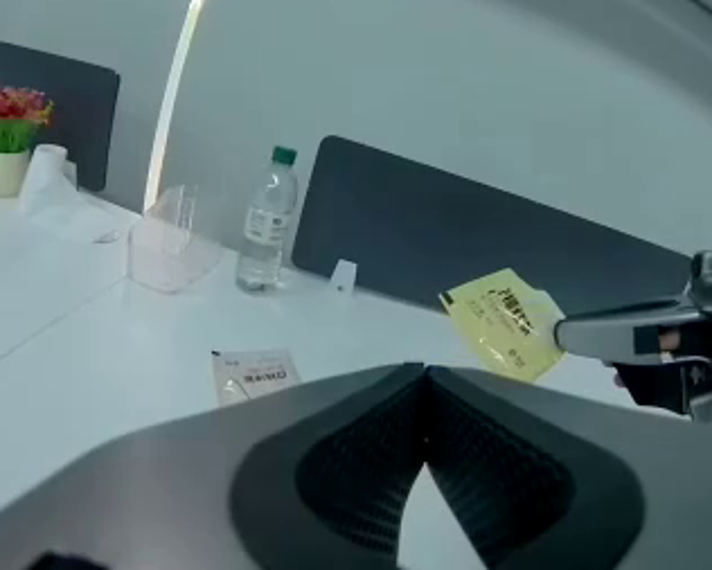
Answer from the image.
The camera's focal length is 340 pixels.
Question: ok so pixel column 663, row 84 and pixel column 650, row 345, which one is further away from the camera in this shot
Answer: Pixel column 663, row 84.

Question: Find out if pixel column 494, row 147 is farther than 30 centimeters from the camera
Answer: Yep.

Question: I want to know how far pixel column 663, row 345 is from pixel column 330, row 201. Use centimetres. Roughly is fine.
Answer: Approximately 48 centimeters.

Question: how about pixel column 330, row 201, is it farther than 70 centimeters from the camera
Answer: Nope.

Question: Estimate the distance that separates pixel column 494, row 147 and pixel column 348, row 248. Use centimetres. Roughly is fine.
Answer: Approximately 46 centimeters.

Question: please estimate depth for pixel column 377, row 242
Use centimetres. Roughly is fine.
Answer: Approximately 56 centimeters.

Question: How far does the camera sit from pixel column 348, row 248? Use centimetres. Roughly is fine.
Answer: Approximately 57 centimeters.

